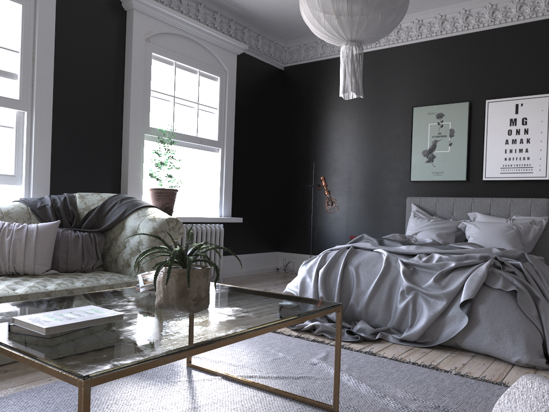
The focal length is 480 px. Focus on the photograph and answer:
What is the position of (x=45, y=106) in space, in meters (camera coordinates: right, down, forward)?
(-2.27, -1.08, 4.73)

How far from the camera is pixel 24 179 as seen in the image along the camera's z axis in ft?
15.1

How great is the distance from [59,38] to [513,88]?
5434mm

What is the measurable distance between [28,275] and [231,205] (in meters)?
3.62

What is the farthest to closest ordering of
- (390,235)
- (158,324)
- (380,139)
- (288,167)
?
(288,167), (380,139), (390,235), (158,324)

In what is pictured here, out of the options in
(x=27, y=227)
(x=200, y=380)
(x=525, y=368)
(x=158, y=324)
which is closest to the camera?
(x=158, y=324)

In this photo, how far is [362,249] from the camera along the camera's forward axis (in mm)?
4701

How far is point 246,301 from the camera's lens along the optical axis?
2.37 meters

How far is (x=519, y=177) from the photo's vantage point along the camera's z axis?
236 inches

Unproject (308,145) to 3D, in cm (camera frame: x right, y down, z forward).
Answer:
(57, -116, 790)

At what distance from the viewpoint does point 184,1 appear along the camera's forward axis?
623 cm

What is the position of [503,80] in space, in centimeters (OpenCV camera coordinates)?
(296, -175, 616)

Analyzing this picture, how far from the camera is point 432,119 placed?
262 inches

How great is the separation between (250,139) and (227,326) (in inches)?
234

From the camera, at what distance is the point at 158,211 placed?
14.0 ft

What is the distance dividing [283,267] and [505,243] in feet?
12.2

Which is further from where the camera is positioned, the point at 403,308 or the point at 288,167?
the point at 288,167

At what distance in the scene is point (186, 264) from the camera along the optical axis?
199cm

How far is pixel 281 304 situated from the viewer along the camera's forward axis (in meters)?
2.32

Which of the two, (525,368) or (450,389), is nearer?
(450,389)

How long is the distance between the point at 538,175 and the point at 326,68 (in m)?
3.57

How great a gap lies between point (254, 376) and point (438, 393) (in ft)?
3.54

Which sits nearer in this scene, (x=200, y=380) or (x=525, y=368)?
(x=200, y=380)
